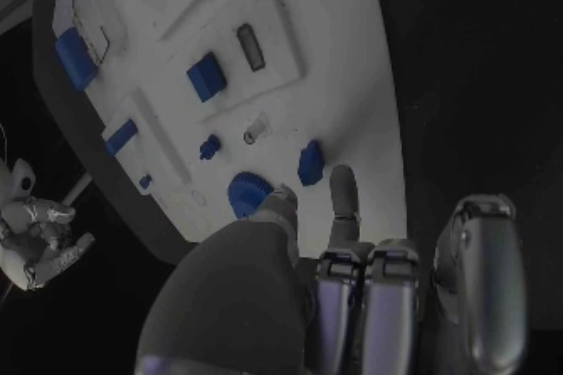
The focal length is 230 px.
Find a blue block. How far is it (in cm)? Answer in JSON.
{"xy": [207, 76], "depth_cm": 13.5}
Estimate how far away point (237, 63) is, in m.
0.136
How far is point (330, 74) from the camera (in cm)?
12.8
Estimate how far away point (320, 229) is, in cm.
22.3
